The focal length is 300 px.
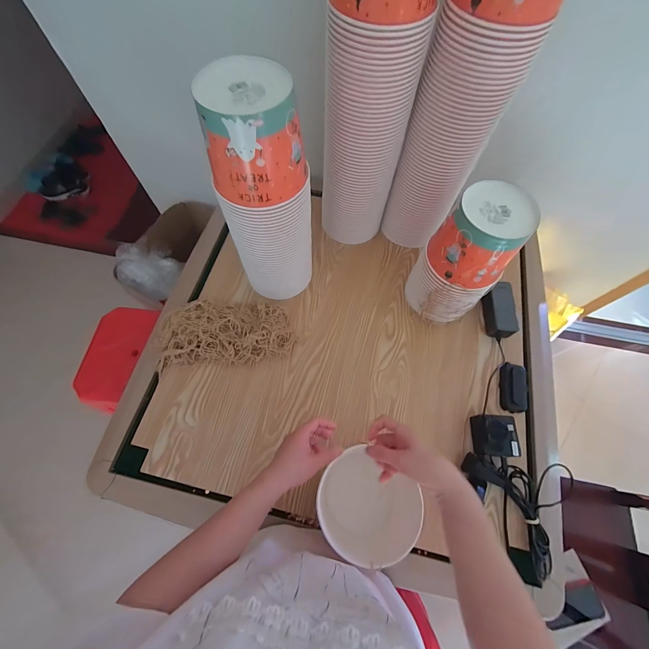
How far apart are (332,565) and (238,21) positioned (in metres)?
1.471

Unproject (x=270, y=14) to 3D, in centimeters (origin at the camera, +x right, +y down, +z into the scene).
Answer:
(-18.6, -106.3, 101.6)

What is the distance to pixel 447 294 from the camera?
61.1 centimetres

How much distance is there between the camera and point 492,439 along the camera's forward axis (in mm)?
567

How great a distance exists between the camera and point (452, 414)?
647 mm

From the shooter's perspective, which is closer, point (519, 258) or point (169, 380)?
point (169, 380)

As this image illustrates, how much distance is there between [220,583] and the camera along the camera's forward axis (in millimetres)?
324

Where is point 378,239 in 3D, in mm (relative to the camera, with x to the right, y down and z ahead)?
(152, -238, 834)

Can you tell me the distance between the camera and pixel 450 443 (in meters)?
0.619

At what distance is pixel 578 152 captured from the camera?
3.320ft

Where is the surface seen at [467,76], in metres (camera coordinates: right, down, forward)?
(0.232, -0.402, 0.479)

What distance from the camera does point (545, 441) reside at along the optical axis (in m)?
0.627

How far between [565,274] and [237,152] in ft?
4.307

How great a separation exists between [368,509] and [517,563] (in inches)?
11.19

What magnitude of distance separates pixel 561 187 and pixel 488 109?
0.824 meters

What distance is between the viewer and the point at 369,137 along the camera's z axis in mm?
554

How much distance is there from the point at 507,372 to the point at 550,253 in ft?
2.668

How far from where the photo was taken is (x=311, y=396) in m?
0.655

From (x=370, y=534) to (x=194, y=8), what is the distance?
1.458m

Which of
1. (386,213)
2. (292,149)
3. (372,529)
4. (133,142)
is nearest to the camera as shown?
(292,149)

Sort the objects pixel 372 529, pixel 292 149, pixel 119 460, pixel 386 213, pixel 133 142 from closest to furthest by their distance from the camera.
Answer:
pixel 292 149
pixel 372 529
pixel 119 460
pixel 386 213
pixel 133 142

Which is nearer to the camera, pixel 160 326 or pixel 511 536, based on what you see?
pixel 511 536
